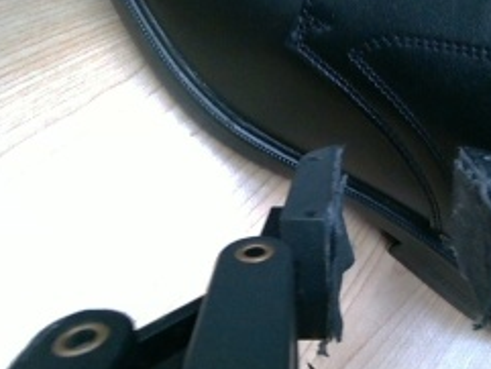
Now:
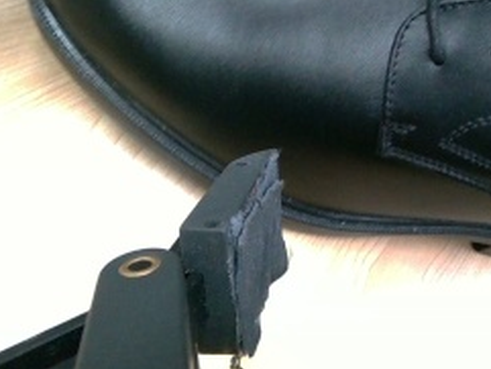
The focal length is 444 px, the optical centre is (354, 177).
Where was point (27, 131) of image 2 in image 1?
[84, 60]
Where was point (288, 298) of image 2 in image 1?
hidden
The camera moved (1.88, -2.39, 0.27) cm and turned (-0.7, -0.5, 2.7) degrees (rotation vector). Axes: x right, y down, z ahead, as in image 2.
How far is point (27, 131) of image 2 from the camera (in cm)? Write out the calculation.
Match in image 1: (84, 60)
Lens distortion: small
Corrected for the turn = (84, 60) rotated by (0.7, 0.5, -2.7) degrees = (83, 68)
Parallax in y = 68 - 131 = -63 px
Pixels from centre = 68 - 177 = -109 px
Depth = (focal length × move down - pixels from centre × move ahead) / parallax = (444 × (-2.39) - (-109) × 0.27) / (-63) = (-1061.16 - (-29.43)) / (-63) = -1031.73 / (-63) = 16.4 cm
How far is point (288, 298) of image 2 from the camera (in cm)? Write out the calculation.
Match in image 1: hidden, so can't triangulate
Depth ≈ 17.2 cm
